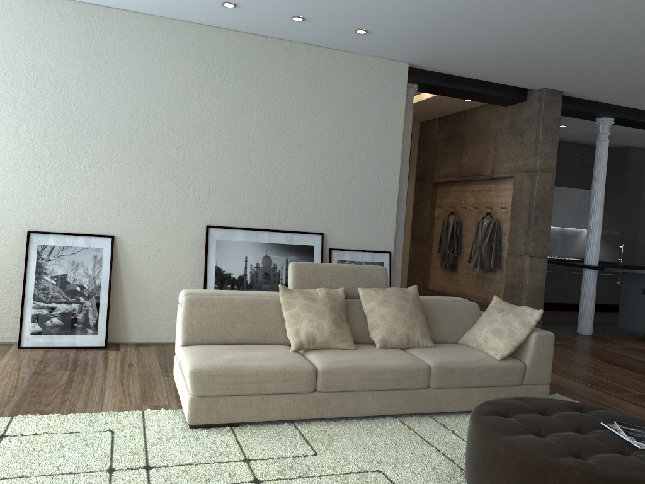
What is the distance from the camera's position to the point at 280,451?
2.98 meters

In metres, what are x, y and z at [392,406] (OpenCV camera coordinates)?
(0.45, 1.06, 3.60)

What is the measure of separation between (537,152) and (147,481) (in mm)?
5635

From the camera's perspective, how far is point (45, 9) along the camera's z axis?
4754 millimetres

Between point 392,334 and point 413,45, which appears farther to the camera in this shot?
point 413,45

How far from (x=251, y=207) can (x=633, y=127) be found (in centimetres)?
576

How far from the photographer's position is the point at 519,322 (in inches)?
158

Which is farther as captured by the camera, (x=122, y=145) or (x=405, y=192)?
(x=405, y=192)

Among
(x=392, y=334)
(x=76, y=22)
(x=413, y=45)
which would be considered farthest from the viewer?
(x=413, y=45)

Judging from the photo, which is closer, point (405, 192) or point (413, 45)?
point (413, 45)

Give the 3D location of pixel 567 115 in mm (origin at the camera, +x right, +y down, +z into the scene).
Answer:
(3248, -1676, 7414)

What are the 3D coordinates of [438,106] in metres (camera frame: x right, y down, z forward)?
(1.64, -1.92, 7.91)

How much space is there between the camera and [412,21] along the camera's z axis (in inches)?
186

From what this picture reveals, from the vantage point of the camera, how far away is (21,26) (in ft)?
15.4

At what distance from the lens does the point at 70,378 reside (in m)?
4.01

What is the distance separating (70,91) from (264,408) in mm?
3328

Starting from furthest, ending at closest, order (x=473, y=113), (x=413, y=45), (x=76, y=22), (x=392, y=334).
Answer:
(x=473, y=113), (x=413, y=45), (x=76, y=22), (x=392, y=334)

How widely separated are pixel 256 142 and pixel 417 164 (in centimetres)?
444

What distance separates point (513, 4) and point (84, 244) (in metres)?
4.04

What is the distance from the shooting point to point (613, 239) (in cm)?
1015

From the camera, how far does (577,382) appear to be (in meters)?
4.96

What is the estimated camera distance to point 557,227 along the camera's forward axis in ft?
34.5

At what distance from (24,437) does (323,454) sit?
157cm
